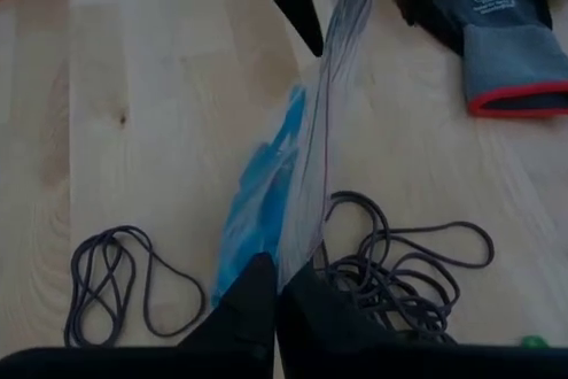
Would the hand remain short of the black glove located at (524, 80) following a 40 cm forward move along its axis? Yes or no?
No.
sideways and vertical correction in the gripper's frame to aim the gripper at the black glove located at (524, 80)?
Right: 7.3 in, up: 1.9 in.
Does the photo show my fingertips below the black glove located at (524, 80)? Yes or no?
Yes.
